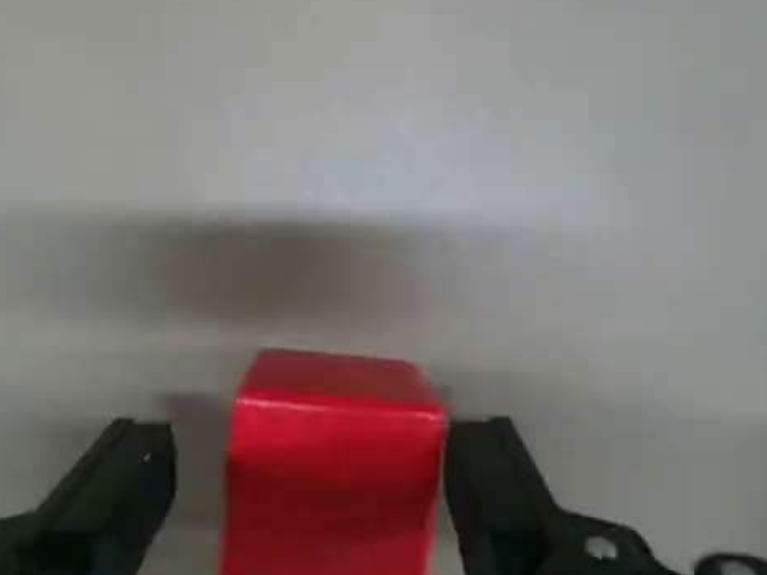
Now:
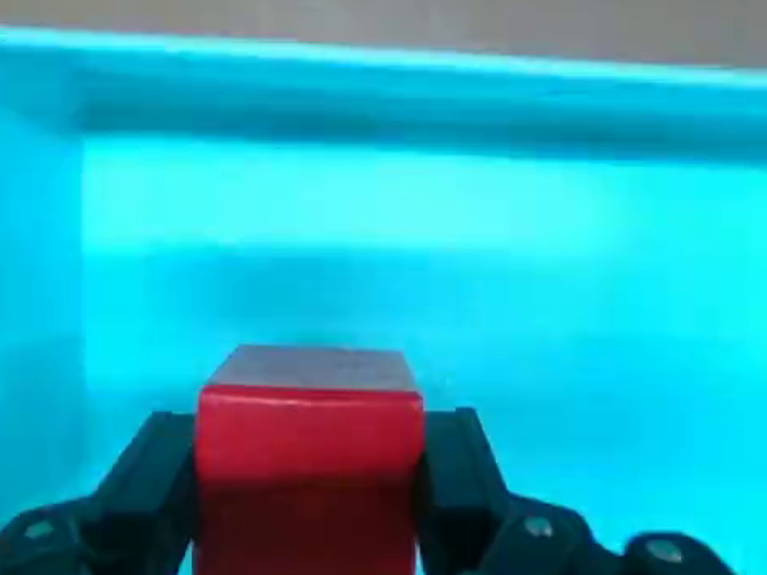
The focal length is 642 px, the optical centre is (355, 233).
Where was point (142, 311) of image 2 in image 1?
out of view
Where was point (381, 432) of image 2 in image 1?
moved
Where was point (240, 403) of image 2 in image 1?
moved
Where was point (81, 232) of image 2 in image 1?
out of view
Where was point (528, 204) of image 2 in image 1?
out of view
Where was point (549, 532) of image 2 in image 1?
on the gripper
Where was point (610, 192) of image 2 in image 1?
out of view
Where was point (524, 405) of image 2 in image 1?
out of view
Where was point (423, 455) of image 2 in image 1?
on the gripper
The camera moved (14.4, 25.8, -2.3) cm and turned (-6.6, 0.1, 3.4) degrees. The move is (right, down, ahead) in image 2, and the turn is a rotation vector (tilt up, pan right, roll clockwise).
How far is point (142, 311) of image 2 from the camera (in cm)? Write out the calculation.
Same point in image 1: out of view, so can't triangulate
Depth ~ 25.6 cm
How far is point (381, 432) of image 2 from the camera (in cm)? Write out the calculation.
Same point in image 1: it moved, so can't triangulate
Depth ~ 12.3 cm
